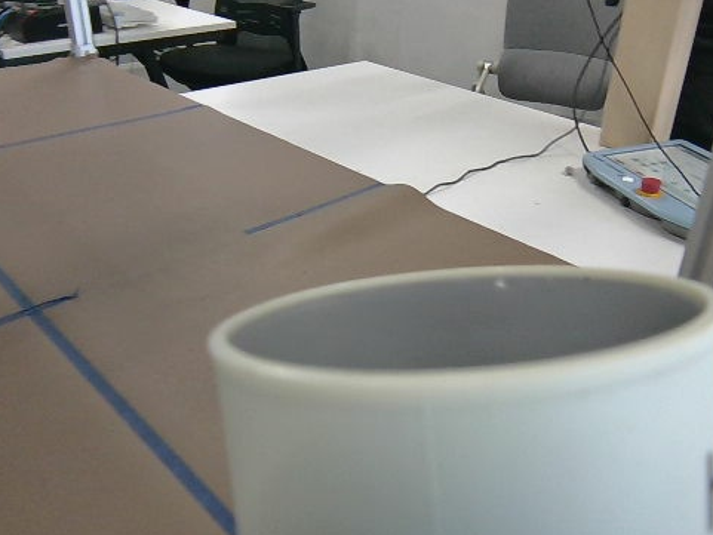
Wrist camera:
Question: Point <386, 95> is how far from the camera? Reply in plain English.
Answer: The estimated depth of point <386, 95> from the camera is 1.486 m.

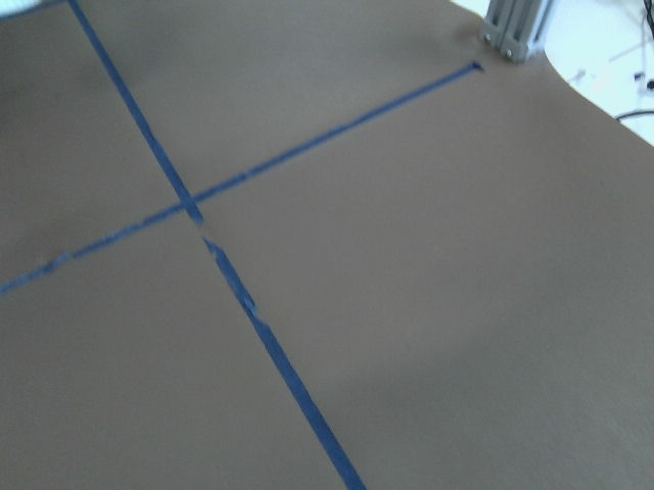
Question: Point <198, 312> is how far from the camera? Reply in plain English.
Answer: The estimated depth of point <198, 312> from the camera is 0.369 m.

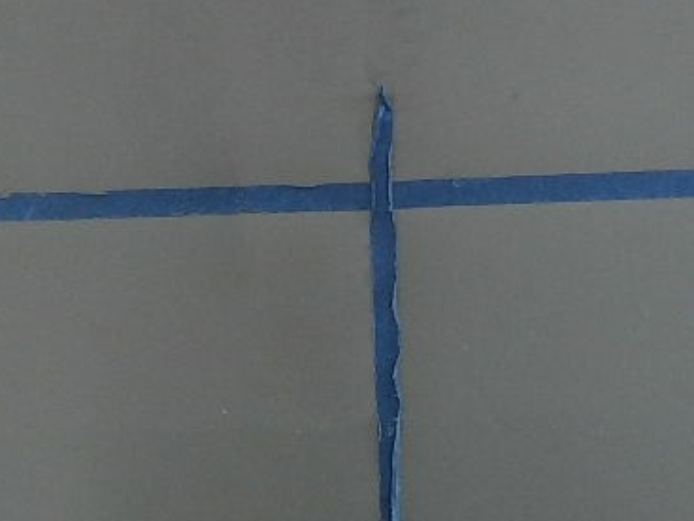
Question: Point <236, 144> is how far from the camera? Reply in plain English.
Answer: The estimated depth of point <236, 144> from the camera is 0.312 m.

